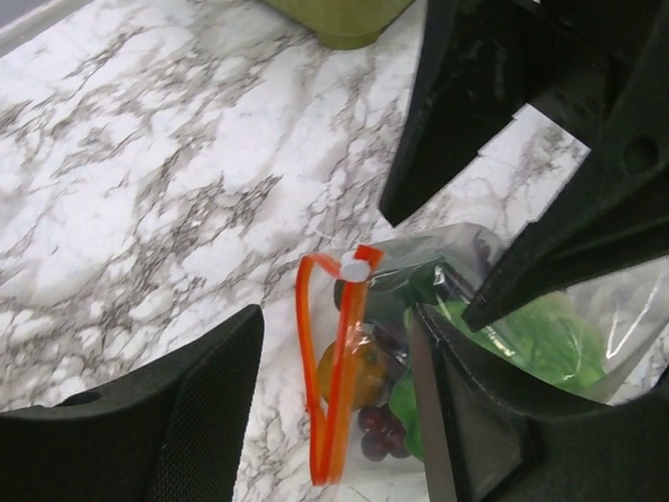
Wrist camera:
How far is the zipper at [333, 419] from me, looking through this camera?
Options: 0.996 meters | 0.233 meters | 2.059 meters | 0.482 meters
0.233 meters
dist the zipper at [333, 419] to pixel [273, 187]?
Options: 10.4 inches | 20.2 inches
10.4 inches
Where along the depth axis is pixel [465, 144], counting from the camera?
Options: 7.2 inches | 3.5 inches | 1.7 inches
7.2 inches
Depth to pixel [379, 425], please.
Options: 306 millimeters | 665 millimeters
306 millimeters
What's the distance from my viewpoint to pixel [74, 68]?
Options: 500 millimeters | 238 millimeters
500 millimeters
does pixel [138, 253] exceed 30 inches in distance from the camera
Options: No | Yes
No
